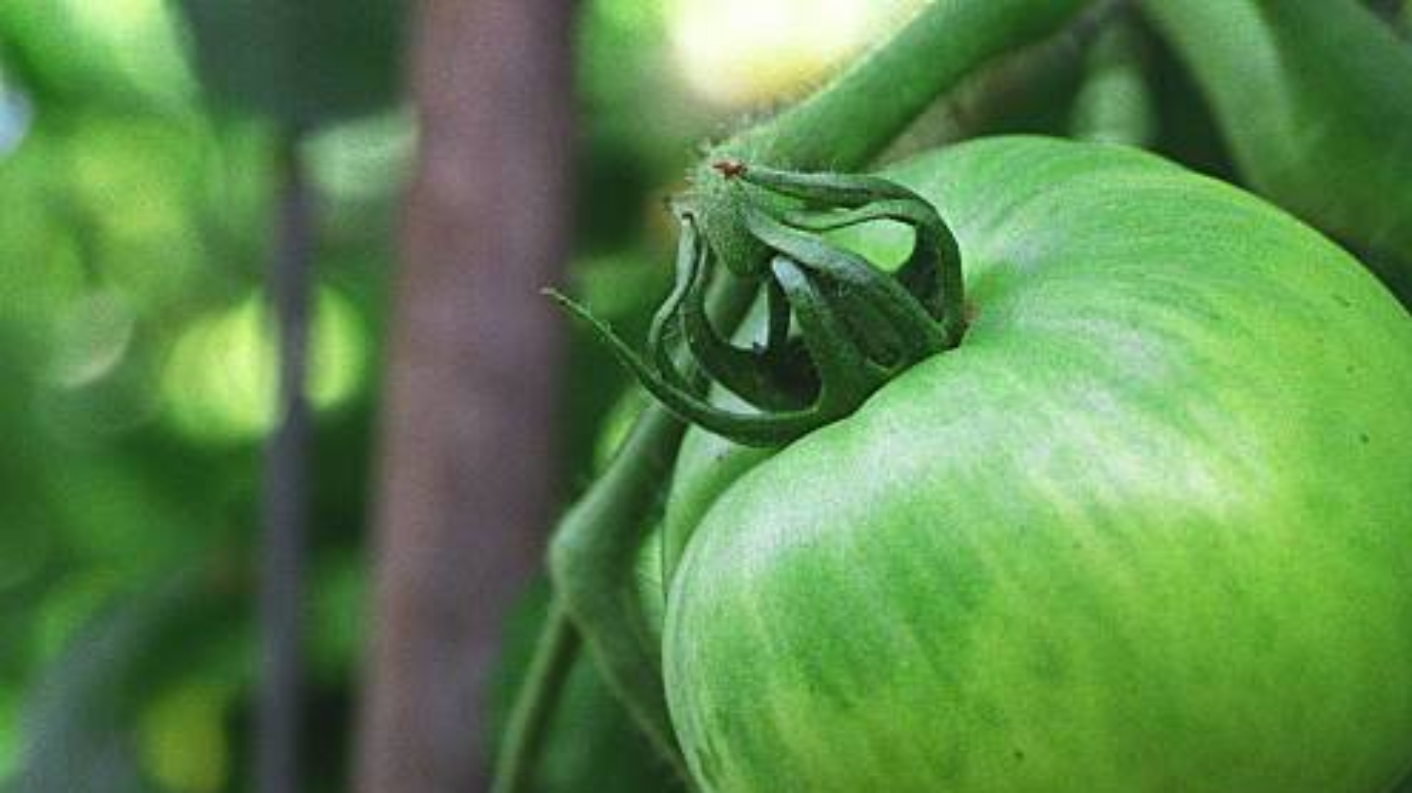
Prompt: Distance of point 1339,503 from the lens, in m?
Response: Point 1339,503 sits 0.398 m from the camera.

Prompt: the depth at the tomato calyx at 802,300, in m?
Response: The camera is separated from the tomato calyx at 802,300 by 0.408 m.

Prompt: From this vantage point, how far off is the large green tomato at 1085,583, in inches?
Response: The large green tomato at 1085,583 sits 15.4 in from the camera.

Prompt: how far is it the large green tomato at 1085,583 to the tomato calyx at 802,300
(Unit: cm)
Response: As the crow flies, the large green tomato at 1085,583 to the tomato calyx at 802,300 is 4.1 cm.

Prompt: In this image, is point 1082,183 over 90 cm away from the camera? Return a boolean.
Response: false

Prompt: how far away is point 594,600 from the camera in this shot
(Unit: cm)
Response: The estimated depth of point 594,600 from the camera is 46.0 cm.

